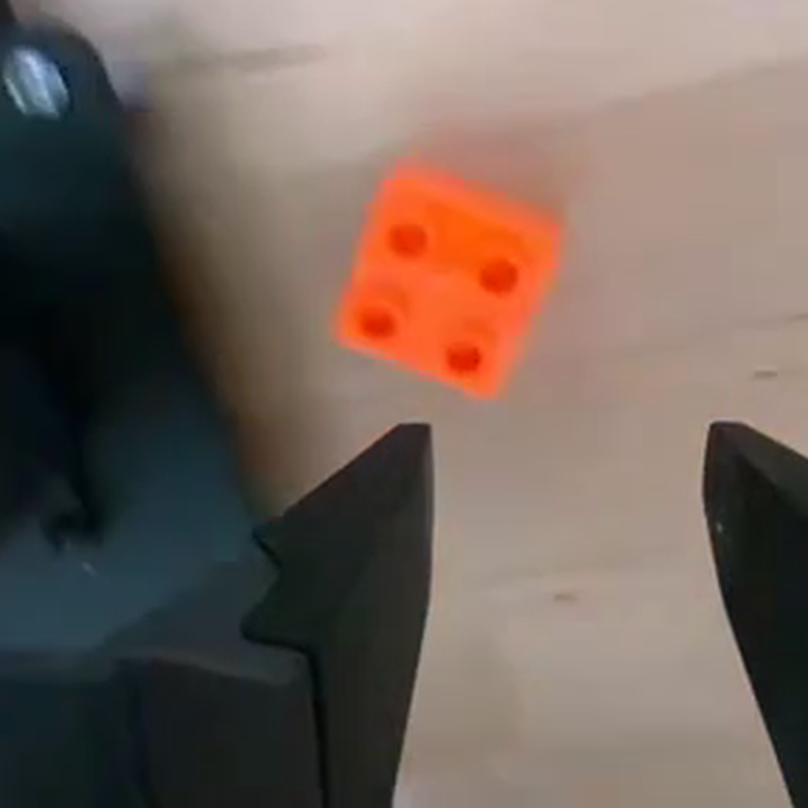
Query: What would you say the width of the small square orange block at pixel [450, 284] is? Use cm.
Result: 3.4
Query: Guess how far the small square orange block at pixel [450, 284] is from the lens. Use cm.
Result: 16.6
